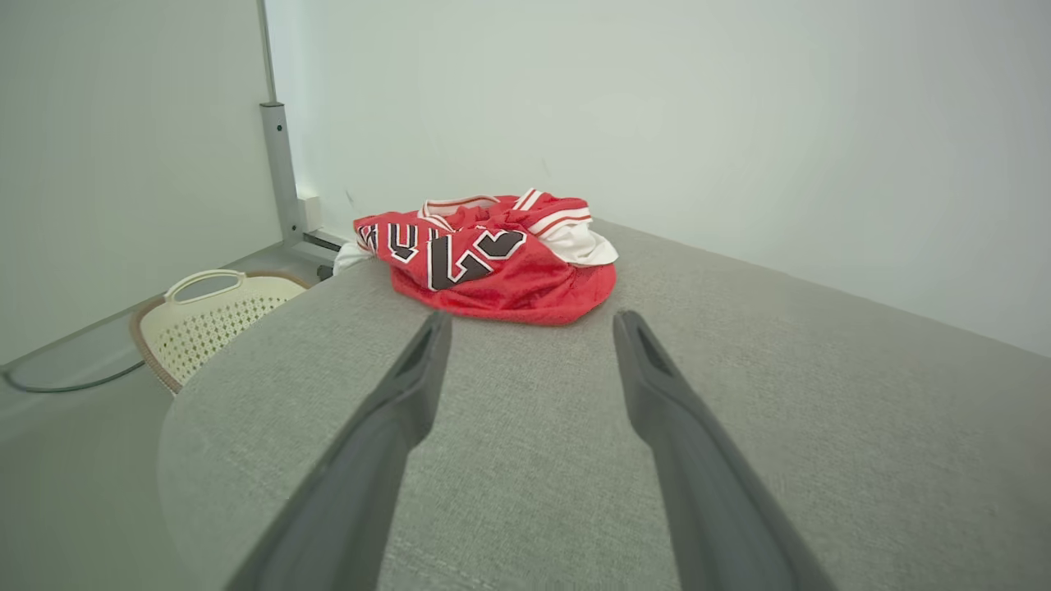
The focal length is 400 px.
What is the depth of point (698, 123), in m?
0.623
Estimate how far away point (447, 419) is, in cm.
25.0
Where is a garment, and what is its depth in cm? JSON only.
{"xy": [494, 257], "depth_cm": 32.9}
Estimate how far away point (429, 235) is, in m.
0.359
